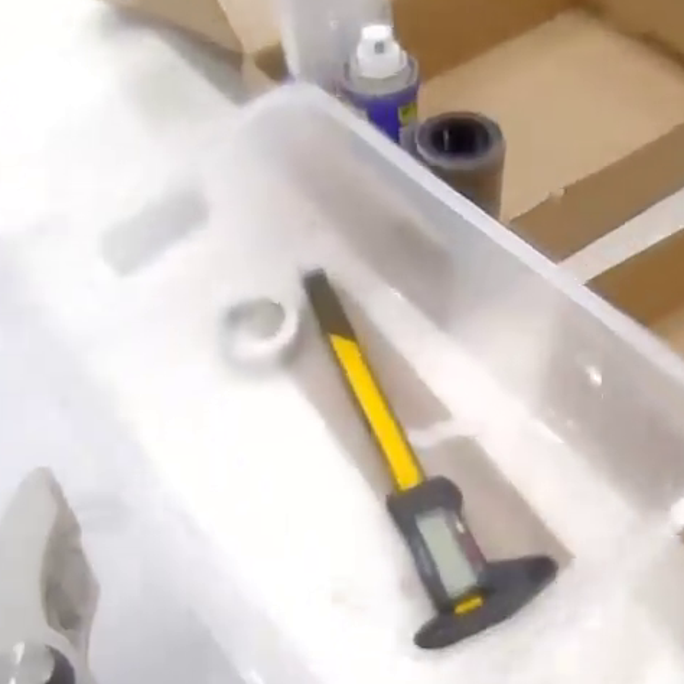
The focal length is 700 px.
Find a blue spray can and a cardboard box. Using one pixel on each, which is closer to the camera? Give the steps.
Blue spray can: at (378, 77), depth ≈ 36.8 cm
Cardboard box: at (622, 55), depth ≈ 52.8 cm
Compare the depths: 36.8 < 52.8
Closer: blue spray can
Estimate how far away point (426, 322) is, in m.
0.407
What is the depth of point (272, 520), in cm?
35.0
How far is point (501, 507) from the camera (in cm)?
34.9
